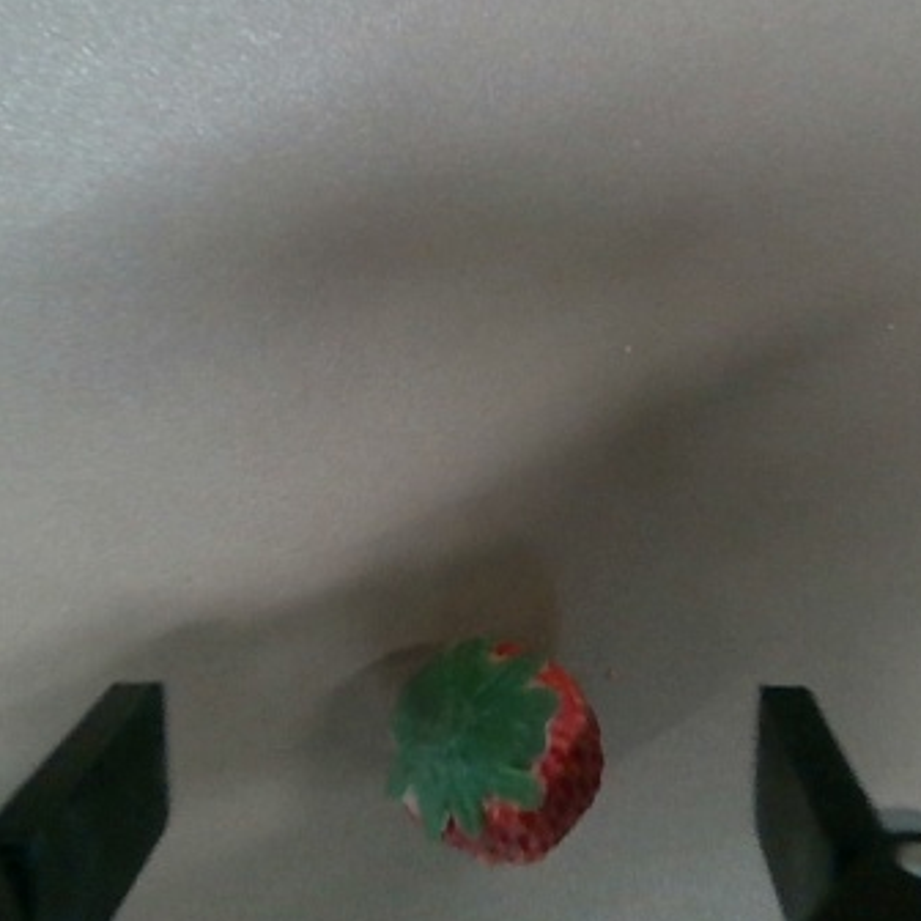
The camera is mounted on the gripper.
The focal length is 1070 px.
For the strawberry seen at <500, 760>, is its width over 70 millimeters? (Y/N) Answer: N
